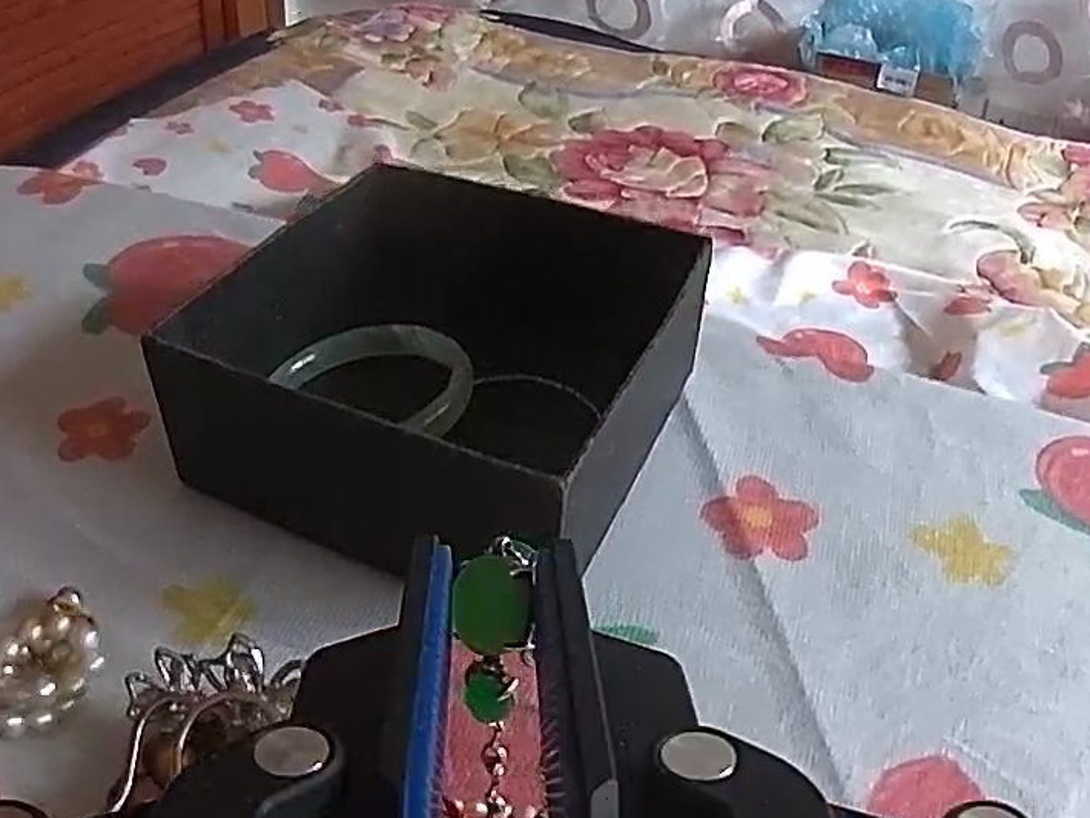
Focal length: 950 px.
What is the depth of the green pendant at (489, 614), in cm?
12.1
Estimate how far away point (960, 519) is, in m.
0.271
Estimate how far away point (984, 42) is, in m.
1.778
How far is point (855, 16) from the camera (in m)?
1.849
